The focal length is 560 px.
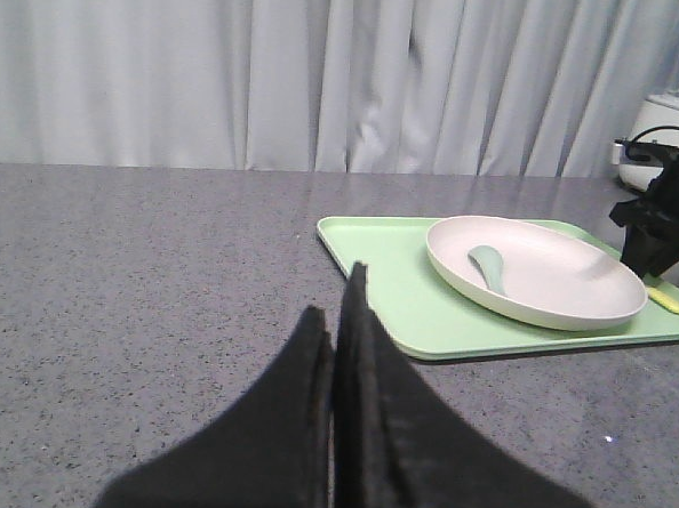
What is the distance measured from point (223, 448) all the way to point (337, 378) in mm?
46

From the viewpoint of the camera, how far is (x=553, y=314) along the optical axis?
1.598 ft

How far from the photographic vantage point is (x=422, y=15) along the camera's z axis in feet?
2.703

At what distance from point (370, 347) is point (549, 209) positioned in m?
0.830

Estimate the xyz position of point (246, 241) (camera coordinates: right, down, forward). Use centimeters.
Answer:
(-10.0, -1.4, 60.1)

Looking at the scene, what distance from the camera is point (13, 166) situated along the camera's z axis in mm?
698

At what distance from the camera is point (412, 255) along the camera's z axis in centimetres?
62.2

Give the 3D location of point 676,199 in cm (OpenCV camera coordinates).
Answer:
(34.4, -5.6, 57.2)

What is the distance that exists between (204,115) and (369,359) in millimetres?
725

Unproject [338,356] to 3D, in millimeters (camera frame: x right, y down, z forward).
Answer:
(0, 21, 117)

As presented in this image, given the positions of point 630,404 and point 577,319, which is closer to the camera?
point 630,404

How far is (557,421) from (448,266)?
174 millimetres

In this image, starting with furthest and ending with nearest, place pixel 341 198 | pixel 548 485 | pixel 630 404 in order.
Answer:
pixel 341 198 > pixel 630 404 > pixel 548 485

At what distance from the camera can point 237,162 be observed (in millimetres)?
816

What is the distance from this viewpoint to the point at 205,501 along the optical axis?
0.055 metres

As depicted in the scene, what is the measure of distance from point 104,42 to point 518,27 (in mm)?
619

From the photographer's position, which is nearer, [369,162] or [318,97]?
[318,97]

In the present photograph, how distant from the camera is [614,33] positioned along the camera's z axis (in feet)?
3.068

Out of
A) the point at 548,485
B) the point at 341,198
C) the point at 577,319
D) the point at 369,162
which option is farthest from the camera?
the point at 369,162

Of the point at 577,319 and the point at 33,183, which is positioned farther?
the point at 33,183

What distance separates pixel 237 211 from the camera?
2.203ft

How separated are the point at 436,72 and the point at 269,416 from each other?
0.860m

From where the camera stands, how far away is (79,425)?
13.58 inches
